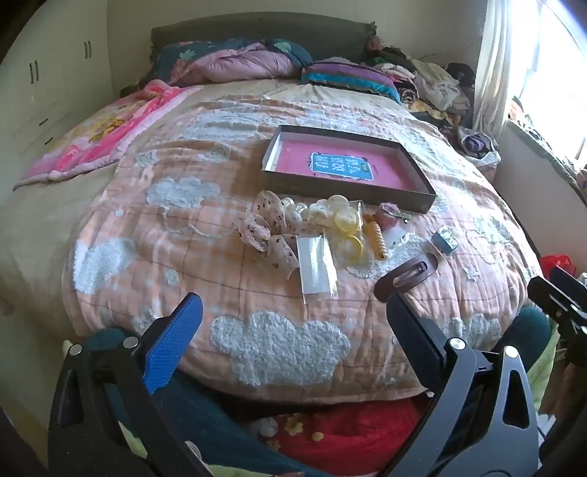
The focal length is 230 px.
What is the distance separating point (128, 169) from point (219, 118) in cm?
32.2

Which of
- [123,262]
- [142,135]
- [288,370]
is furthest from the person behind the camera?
[142,135]

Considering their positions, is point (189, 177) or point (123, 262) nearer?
point (123, 262)

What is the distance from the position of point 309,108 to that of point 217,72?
0.808 metres

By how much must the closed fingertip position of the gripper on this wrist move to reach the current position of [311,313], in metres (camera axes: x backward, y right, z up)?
(-0.107, 0.020, -0.053)

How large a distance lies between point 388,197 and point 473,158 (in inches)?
56.78

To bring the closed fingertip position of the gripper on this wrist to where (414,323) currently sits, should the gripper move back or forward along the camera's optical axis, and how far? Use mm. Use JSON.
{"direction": "back", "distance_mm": 50}

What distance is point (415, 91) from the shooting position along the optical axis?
4.342ft

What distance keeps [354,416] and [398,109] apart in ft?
3.989

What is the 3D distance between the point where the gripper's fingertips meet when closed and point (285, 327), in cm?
11.7

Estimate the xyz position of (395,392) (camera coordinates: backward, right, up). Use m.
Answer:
(-0.227, 0.139, -0.215)

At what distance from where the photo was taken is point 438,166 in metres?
0.510

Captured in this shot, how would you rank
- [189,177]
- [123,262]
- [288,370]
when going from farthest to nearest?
[189,177] → [123,262] → [288,370]

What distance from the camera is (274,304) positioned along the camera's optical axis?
0.239 m

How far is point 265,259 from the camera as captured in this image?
26.3 cm

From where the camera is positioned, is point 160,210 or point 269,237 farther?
point 160,210

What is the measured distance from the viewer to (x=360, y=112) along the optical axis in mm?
748

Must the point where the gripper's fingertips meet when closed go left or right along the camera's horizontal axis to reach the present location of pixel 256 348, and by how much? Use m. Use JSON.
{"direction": "left", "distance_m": 0.038}

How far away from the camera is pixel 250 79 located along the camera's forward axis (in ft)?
3.797

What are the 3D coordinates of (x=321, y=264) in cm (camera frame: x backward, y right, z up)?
(-25.9, 3.3, -3.6)

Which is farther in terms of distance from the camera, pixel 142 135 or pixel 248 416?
pixel 142 135

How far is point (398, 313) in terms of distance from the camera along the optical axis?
0.314ft

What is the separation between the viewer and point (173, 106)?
0.749 meters

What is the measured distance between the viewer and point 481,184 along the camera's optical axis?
17.61 inches

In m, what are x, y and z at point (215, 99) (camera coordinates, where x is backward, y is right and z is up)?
(-0.770, -0.317, 0.548)

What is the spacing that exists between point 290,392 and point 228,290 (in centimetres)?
14.4

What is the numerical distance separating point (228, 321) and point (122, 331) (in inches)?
5.71
